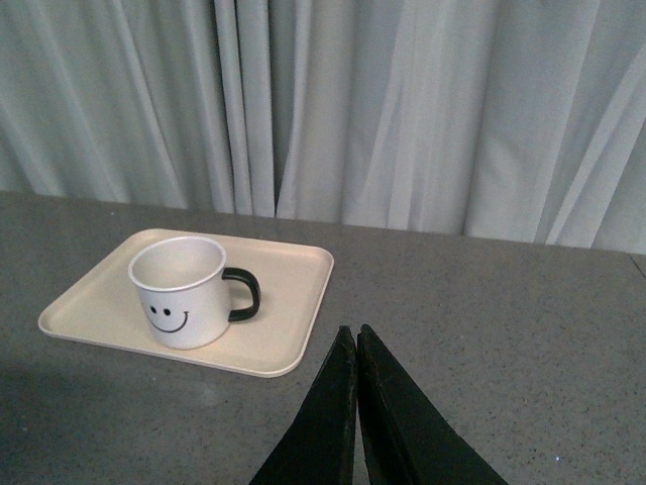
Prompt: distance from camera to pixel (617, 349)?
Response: Around 42.0 cm.

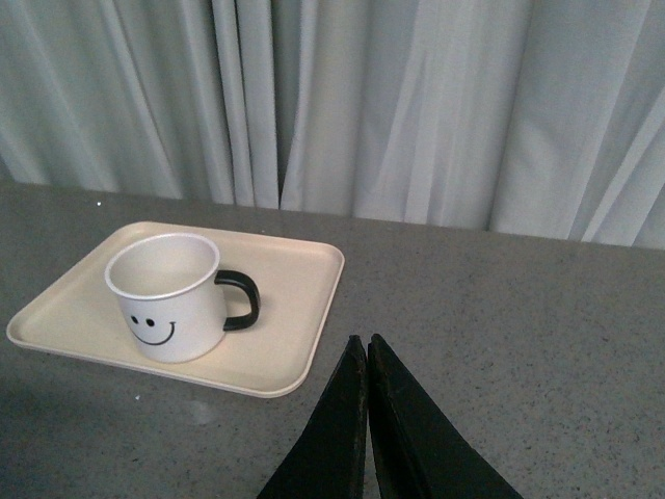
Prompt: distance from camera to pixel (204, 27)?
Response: Around 48.8 cm.

